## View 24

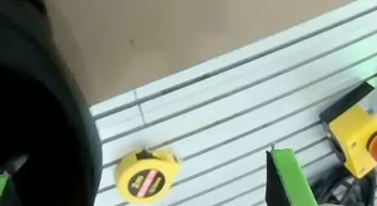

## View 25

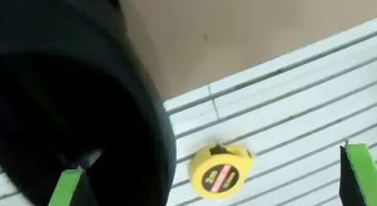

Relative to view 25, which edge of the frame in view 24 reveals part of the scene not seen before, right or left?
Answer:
Right.
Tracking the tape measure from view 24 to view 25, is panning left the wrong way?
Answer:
Yes.
